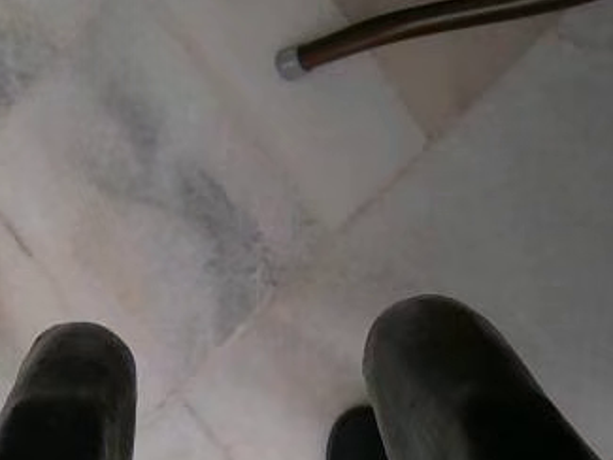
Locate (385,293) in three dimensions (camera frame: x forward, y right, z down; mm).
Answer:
(666, 64, 54)

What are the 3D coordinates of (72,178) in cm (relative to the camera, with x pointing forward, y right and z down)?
(66.9, -20.2, -4.5)

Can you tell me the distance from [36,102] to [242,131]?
7.14 inches

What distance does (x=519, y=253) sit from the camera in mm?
673

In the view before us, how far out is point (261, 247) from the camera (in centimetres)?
66.8

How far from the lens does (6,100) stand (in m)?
0.675

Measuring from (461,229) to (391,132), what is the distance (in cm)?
9.8

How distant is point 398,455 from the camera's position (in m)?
0.094

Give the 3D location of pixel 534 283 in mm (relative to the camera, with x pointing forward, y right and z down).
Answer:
(671, 184, 46)

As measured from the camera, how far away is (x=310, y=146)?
67.9 centimetres

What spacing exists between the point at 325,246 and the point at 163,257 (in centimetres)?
13.7

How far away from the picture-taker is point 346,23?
0.693 meters

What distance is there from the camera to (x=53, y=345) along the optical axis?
9.2 centimetres

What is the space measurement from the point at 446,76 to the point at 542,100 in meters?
0.080

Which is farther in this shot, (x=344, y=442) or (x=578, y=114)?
(x=578, y=114)

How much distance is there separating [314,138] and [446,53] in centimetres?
12.8

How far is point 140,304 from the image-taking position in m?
0.659

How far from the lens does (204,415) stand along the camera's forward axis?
2.134 feet
